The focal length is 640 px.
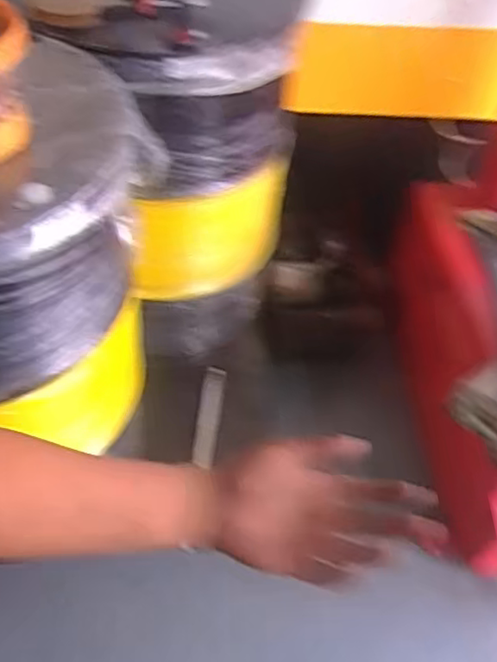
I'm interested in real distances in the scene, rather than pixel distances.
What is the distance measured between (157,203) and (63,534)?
0.88m

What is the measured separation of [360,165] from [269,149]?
25.17 inches

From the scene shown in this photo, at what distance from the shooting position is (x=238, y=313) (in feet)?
5.11

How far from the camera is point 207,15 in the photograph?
3.849ft

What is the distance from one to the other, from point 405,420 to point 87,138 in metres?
1.26

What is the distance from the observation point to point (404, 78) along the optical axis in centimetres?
170.3

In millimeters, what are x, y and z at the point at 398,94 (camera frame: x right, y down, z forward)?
(402, -642, 1734)

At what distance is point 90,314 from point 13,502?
0.49 m

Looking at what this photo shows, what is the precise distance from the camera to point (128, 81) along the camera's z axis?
3.403ft

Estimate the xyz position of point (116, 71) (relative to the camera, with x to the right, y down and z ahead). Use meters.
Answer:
(-0.212, -0.417, 0.993)

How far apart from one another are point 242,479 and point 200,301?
0.99 meters

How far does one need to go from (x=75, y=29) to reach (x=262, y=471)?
88.4cm

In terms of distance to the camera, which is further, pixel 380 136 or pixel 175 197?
pixel 380 136

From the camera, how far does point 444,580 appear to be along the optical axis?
1.64m

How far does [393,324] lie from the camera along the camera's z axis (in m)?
1.80

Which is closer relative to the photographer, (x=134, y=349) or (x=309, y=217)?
(x=134, y=349)

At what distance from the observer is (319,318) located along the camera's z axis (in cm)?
184.2

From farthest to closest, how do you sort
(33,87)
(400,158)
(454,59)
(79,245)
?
(400,158)
(454,59)
(33,87)
(79,245)

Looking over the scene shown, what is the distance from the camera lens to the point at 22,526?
1.510 feet

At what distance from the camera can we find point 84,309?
2.973ft

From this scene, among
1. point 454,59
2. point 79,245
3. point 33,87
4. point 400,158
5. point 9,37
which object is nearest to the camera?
point 9,37

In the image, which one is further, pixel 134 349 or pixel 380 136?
pixel 380 136

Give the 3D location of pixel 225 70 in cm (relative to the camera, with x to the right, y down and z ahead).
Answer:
(-3.9, -44.0, 105.5)
